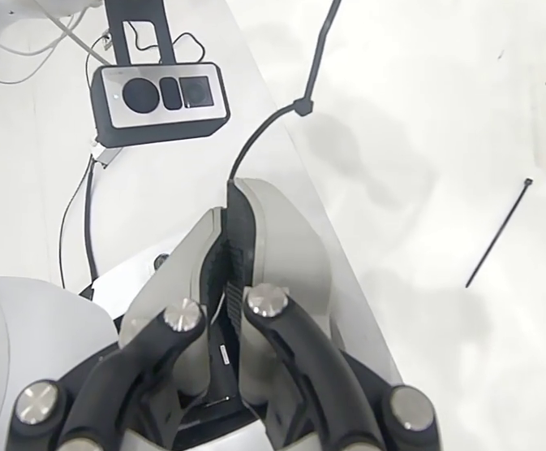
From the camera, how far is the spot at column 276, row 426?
90 millimeters
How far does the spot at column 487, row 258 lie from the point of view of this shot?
328 millimeters
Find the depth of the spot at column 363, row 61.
405 millimeters
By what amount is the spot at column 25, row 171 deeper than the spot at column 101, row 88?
1555 millimeters
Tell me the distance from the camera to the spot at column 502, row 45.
355 millimeters
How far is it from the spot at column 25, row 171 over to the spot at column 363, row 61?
1842 millimeters
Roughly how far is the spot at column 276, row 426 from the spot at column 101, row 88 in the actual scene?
162 millimeters
